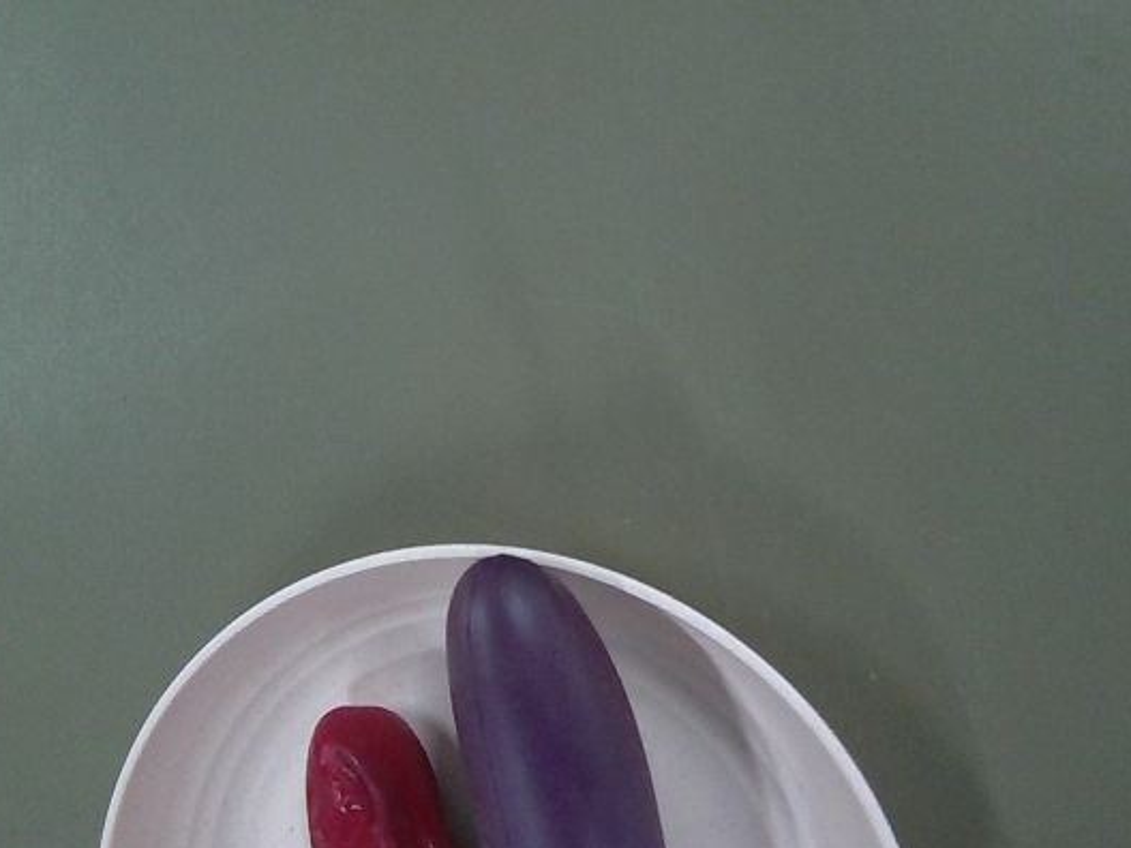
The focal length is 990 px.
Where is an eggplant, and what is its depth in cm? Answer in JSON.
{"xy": [555, 769], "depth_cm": 20.3}
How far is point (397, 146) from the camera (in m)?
0.252
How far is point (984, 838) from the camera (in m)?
0.231
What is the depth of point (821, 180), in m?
0.229
